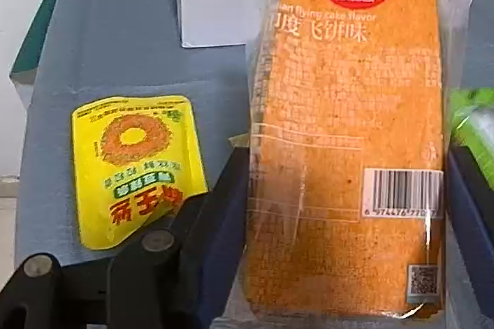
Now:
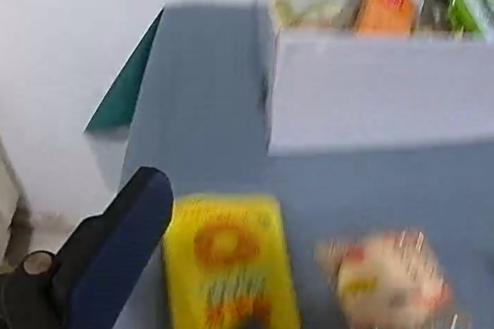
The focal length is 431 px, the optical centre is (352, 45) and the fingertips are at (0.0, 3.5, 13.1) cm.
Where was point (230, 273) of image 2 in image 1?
[137, 166]
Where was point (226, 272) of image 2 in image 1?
[133, 165]
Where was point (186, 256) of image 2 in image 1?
[93, 155]
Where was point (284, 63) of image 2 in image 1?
out of view
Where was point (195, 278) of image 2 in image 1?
[102, 174]
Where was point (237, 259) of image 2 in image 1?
[145, 152]
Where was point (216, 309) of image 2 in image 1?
[122, 203]
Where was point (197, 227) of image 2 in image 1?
[104, 125]
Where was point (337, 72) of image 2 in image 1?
out of view
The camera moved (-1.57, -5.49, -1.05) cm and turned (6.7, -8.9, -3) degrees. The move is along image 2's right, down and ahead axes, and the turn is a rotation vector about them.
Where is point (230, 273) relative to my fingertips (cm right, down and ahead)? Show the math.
In image 1: (137, 166)
Lens distortion: too large to triangulate
Estimated depth: about 23.8 cm
Right of the camera: about -7.8 cm
Down from the camera: about 14.5 cm
Offset = (right, down, depth) - fingertips = (-7.8, 14.5, 23.8) - (0.0, 3.5, 13.1) = (-7.8, 11.0, 10.7) cm
Is that point where the fingertips would close? no
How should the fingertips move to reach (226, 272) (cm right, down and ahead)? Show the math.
In image 1: (133, 165)
Lens distortion: too large to triangulate
Estimated depth: about 23.8 cm
Right of the camera: about -8.0 cm
Down from the camera: about 14.5 cm
Offset = (right, down, depth) - fingertips = (-8.0, 14.5, 23.8) - (0.0, 3.5, 13.1) = (-8.0, 11.0, 10.7) cm
Is that point where the fingertips would close? no
